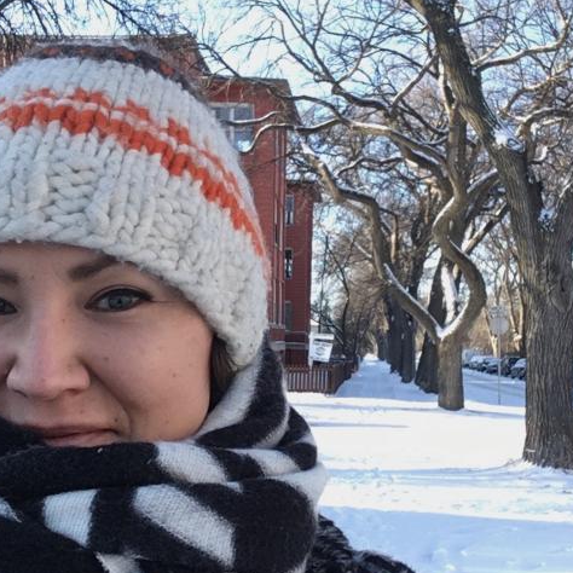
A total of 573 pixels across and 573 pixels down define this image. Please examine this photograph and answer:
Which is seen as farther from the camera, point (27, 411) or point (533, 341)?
point (533, 341)

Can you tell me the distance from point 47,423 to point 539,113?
11710 mm

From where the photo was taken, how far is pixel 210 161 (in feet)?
3.98

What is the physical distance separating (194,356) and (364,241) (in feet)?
106

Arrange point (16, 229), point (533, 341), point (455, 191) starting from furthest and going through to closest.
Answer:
point (455, 191)
point (533, 341)
point (16, 229)

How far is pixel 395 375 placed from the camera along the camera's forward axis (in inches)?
1997

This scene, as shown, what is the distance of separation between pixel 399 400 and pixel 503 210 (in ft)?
21.9

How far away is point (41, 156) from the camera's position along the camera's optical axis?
107cm

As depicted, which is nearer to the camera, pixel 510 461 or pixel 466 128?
pixel 510 461

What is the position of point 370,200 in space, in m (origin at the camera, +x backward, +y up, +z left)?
(-18.77, 2.03, -1.97)

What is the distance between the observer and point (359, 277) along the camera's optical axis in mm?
49150

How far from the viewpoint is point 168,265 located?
1101mm

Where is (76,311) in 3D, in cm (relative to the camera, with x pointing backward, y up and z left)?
(-107, -3, 28)

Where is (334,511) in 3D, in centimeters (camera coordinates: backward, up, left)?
(-729, -206, -44)

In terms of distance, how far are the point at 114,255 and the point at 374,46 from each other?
15.6 meters

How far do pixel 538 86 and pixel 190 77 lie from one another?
15.1m

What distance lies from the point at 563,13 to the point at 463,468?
30.7 ft

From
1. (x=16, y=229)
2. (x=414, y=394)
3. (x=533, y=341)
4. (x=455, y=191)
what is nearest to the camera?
(x=16, y=229)

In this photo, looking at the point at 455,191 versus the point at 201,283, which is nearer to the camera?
the point at 201,283

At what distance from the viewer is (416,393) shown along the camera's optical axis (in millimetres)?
28200

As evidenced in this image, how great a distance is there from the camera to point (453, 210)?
1661 centimetres

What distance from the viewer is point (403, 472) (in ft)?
32.0

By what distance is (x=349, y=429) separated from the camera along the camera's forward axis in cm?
1493
